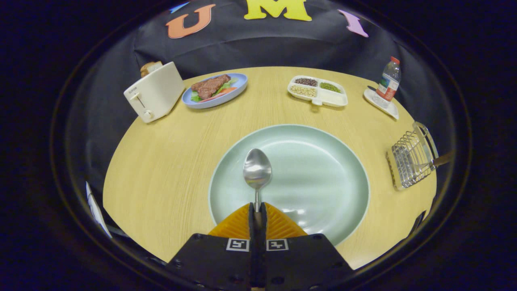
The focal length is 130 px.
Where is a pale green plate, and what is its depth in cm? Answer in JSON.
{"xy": [316, 189], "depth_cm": 15.2}
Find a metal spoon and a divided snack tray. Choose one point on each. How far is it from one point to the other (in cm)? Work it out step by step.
Metal spoon: at (257, 165), depth ≈ 16.7 cm
Divided snack tray: at (331, 98), depth ≈ 26.7 cm
Difference across the image ≈ 24.5 cm
Depth difference = 26.7 − 16.7 = 10.0 cm
Total distance = √(difference across the image² + depth difference²) = √(24.5² + 10.0²) = 26.5 cm
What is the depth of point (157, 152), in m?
0.212
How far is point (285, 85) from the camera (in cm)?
33.4
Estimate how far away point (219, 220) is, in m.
0.119
